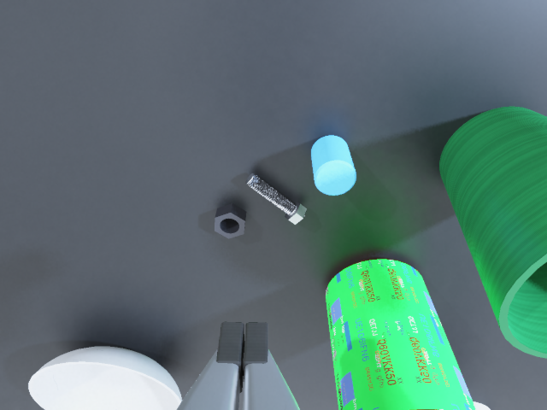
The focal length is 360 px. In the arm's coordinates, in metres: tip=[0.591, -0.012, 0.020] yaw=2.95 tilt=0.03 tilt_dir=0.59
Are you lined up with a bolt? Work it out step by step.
Bolt: at (278, 199)
Spot straight below the gripper: (259, 190)
Offset right in the picture ≈ 0.012 m
Offset up in the picture ≈ -0.007 m
Picture right, in the arm's axes = (cos(yaw), sin(yaw)) = (cos(2.95), sin(2.95)) = (-0.982, 0.190)
Picture up, in the arm's axes = (-sin(yaw), cos(yaw)) = (-0.190, -0.982)
Move = offset right * picture right + offset up * picture up = 0.012 * (-0.982, 0.190) + (-0.007) * (-0.190, -0.982) = (-0.010, 0.009) m
Goal = tip + move = (0.591, -0.012) + (-0.010, 0.009) = (0.581, -0.003) m
Distance to move = sqrt((-0.010)^2 + 0.009^2) = 0.013 m
Lined up (within 0.02 m)? 0.013 < 0.02, so yes
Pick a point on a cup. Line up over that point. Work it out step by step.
Cup: at (505, 215)
Spot straight below the gripper: (259, 190)
Offset right in the picture ≈ 0.098 m
Offset up in the picture ≈ 0.038 m (measured in the arm's xy plane; from this camera angle, the point appears below the landing spot)
Picture right, in the arm's axes = (cos(yaw), sin(yaw)) = (cos(2.95), sin(2.95)) = (-0.982, 0.190)
Picture up, in the arm's axes = (-sin(yaw), cos(yaw)) = (-0.190, -0.982)
Move = offset right * picture right + offset up * picture up = 0.098 * (-0.982, 0.190) + 0.038 * (-0.190, -0.982) = (-0.103, -0.019) m
Goal = tip + move = (0.591, -0.012) + (-0.103, -0.019) = (0.488, -0.031) m
Distance to move = sqrt((-0.103)^2 + (-0.019)^2) = 0.105 m
Lined up already (within 0.02 m)? 0.105 >= 0.02, so no
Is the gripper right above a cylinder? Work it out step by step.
Cylinder: at (332, 166)
Spot straight below the gripper: (259, 190)
Offset right in the picture ≈ 0.038 m
Offset up in the picture ≈ 0.031 m
Picture right, in the arm's axes = (cos(yaw), sin(yaw)) = (cos(2.95), sin(2.95)) = (-0.982, 0.190)
Picture up, in the arm's axes = (-sin(yaw), cos(yaw)) = (-0.190, -0.982)
Move = offset right * picture right + offset up * picture up = 0.038 * (-0.982, 0.190) + 0.031 * (-0.190, -0.982) = (-0.043, -0.023) m
Goal = tip + move = (0.591, -0.012) + (-0.043, -0.023) = (0.548, -0.035) m
Distance to move = sqrt((-0.043)^2 + (-0.023)^2) = 0.049 m
Lined up (within 0.02 m)? 0.049 >= 0.02, so no
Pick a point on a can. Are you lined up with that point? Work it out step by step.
Can: at (390, 342)
Spot straight below the gripper: (259, 190)
Offset right in the picture ≈ 0.077 m
Offset up in the picture ≈ -0.059 m
Picture right, in the arm's axes = (cos(yaw), sin(yaw)) = (cos(2.95), sin(2.95)) = (-0.982, 0.190)
Picture up, in the arm's axes = (-sin(yaw), cos(yaw)) = (-0.190, -0.982)
Move = offset right * picture right + offset up * picture up = 0.077 * (-0.982, 0.190) + (-0.059) * (-0.190, -0.982) = (-0.064, 0.073) m
Goal = tip + move = (0.591, -0.012) + (-0.064, 0.073) = (0.527, 0.061) m
Distance to move = sqrt((-0.064)^2 + 0.073^2) = 0.097 m
Lined up (within 0.02 m)? 0.097 >= 0.02, so no
